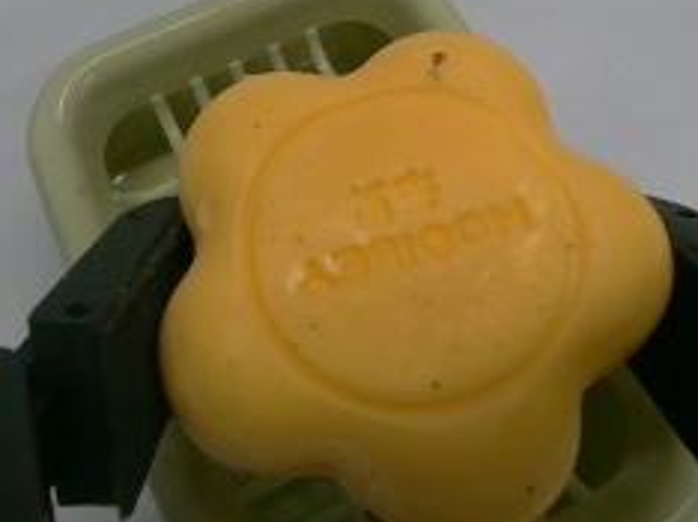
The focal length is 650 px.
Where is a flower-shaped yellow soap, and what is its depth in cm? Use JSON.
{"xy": [428, 281], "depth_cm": 6.6}
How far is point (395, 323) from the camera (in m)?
0.065
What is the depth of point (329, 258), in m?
0.067
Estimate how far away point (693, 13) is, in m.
0.165
